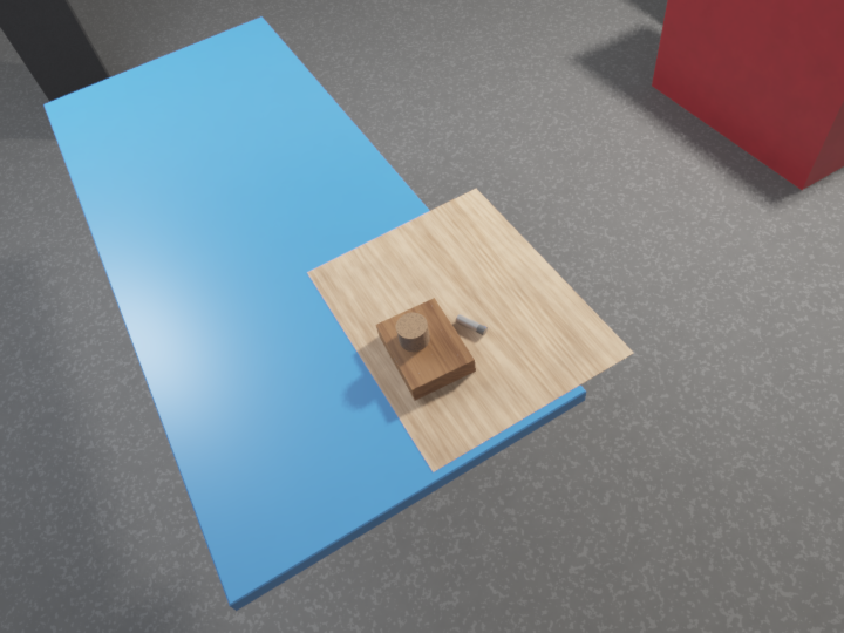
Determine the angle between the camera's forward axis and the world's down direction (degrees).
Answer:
~36 degrees
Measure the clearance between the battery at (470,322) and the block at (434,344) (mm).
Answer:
~14 mm
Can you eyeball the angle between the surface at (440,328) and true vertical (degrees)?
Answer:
~90 degrees
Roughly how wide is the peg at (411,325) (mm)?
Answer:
~46 mm
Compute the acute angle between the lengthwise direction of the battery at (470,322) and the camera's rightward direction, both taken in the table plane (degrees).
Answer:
~34 degrees
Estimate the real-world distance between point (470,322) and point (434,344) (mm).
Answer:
~74 mm
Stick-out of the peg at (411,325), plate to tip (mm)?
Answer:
~35 mm
